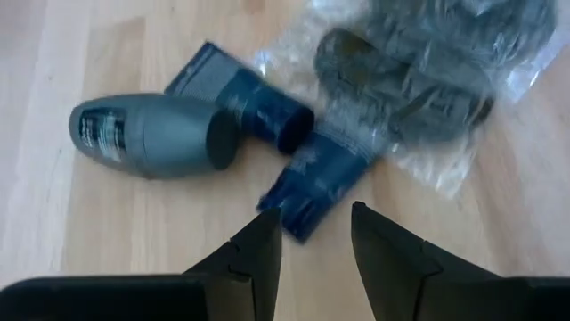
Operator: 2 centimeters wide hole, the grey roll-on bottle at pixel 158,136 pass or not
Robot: no
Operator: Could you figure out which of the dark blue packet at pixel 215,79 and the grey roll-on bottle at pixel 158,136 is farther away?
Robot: The dark blue packet is deeper.
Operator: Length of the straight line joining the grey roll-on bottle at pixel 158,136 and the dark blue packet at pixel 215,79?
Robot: 4.8 centimeters or so.
